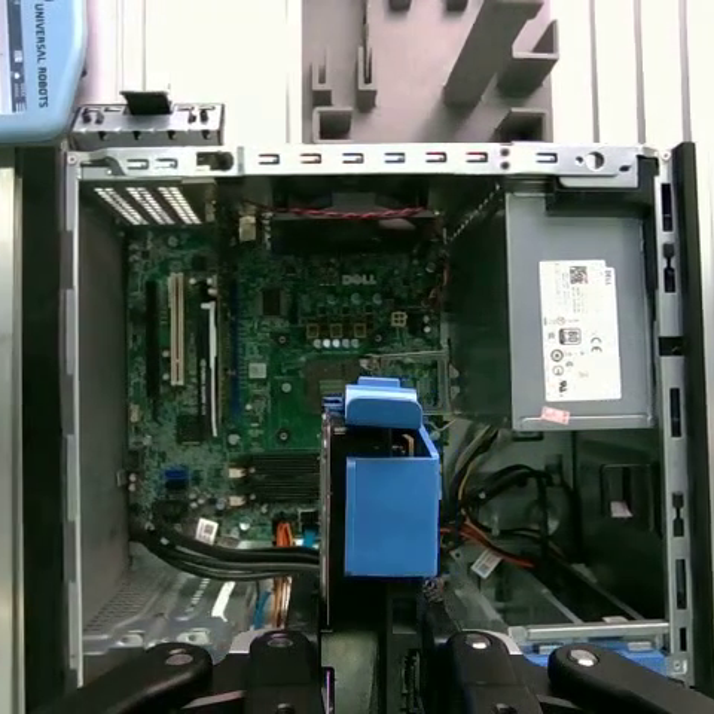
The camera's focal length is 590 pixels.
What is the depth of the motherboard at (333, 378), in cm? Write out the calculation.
Real size: about 24.4 cm
Opposite edges: (130, 378), (448, 378)
Size in pixels = 448 - 130 = 318 px
Distance = focal length * real size / size in pixels = 590 * 24.4 / 318 = 45.3 cm
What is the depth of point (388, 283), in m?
0.463
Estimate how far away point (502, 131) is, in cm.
46.3
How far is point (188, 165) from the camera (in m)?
0.306
